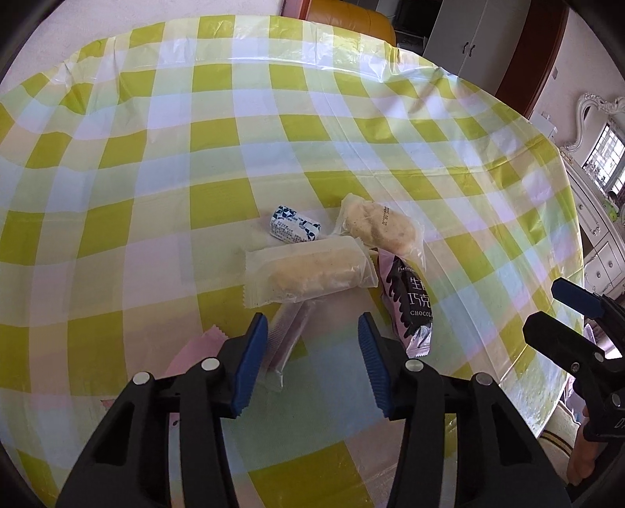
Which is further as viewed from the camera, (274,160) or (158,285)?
(274,160)

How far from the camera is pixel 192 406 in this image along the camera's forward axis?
54mm

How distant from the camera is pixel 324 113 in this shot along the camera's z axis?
29.1 cm

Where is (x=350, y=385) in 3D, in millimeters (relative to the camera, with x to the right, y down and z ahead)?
(22, 74, 126)

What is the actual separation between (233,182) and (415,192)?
20.0cm

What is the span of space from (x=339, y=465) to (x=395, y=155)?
338 mm

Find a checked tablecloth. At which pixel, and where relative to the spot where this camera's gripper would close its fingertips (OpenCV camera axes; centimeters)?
(156, 164), offset (-16.0, -13.2, 6.4)

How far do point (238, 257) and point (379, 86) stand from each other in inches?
15.90

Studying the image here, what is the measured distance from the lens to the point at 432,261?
0.197 meters

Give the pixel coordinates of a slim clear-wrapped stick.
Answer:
(289, 332)

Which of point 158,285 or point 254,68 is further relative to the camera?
point 254,68

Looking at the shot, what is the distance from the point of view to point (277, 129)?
257 mm

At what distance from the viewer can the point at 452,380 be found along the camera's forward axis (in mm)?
70

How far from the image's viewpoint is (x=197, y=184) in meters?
0.194

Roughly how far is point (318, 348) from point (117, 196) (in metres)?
0.220

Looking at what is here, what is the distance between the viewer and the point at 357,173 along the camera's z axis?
250 millimetres

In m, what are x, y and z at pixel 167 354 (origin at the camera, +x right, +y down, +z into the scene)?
(-0.085, 0.055, 0.114)

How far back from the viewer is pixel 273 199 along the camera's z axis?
0.201 meters

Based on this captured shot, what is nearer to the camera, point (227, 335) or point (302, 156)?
point (227, 335)
